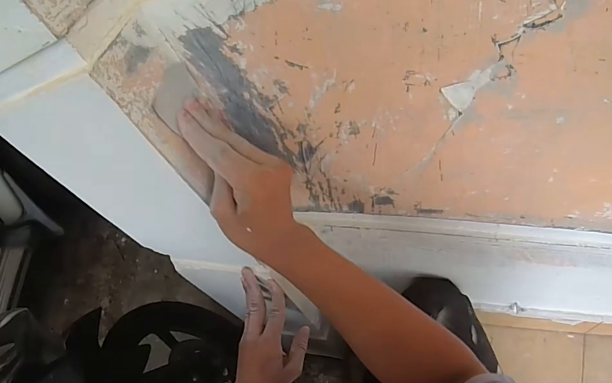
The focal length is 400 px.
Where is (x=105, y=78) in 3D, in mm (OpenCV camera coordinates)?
(-123, -79, 225)

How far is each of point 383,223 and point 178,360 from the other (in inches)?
21.82

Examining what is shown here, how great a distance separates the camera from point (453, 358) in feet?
1.062

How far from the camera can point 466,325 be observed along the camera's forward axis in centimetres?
49.5

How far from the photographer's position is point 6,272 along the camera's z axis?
94.3 centimetres

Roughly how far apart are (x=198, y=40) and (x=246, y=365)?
37.9cm

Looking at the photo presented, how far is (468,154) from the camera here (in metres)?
0.337

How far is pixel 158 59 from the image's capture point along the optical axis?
27.4 centimetres

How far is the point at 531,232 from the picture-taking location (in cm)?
41.4

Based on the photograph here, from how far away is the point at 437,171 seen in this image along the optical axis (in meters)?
0.365

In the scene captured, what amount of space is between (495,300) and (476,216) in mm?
262

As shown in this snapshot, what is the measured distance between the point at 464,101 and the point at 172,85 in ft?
0.728

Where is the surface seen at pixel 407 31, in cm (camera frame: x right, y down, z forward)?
(6.8, -10.8, 24.4)

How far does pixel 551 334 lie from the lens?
63.6cm

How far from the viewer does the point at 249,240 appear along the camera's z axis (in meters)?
0.328

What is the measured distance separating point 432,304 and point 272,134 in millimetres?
327

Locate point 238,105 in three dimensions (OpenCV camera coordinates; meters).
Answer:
(-0.057, -0.077, 0.340)
